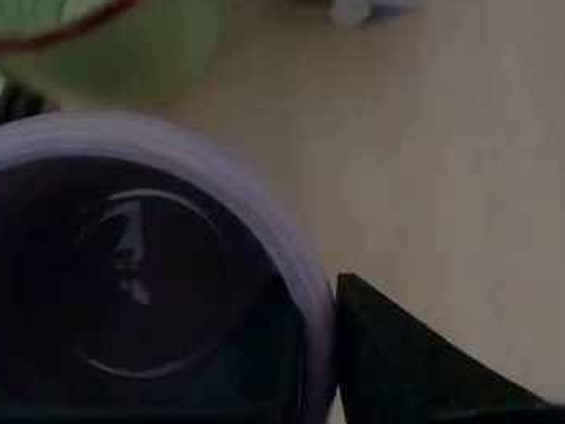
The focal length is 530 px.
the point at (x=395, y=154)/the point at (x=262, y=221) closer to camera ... The point at (x=262, y=221).
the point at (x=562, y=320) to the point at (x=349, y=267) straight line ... 3.3 inches.
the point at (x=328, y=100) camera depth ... 8.1 inches.
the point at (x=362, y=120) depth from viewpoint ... 8.1 inches.
